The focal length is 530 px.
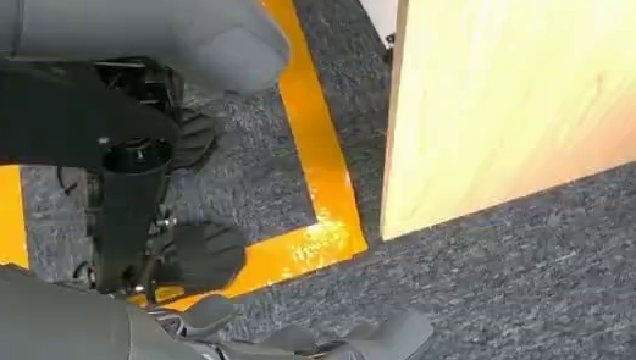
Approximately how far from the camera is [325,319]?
2.341 feet

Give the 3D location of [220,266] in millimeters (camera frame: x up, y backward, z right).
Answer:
(-123, -738, -139)

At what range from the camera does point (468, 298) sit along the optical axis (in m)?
0.712

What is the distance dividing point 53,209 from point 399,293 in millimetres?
549

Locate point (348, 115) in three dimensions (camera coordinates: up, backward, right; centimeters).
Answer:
(10.2, -84.4, 4.6)

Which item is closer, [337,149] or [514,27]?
[514,27]

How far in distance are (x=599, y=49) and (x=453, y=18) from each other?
0.176 meters

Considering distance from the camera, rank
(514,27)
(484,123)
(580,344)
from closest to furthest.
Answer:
(514,27), (484,123), (580,344)

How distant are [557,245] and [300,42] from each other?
51.5cm

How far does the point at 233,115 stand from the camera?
85.9 cm

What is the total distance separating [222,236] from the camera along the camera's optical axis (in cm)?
75.7

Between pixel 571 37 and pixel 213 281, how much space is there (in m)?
0.529

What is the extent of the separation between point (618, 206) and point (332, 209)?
0.398 metres

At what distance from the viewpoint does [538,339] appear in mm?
684

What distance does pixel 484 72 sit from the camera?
1.348 feet

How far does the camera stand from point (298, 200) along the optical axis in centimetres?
78.8

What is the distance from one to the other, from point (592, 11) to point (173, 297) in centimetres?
60.0

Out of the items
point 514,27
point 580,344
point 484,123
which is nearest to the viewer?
point 514,27

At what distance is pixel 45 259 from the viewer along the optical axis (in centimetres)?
78.0

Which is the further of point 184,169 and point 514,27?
point 184,169

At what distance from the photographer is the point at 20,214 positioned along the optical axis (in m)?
0.815

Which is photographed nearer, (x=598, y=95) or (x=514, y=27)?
(x=514, y=27)

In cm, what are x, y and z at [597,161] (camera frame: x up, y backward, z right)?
(2.4, -72.5, 37.4)
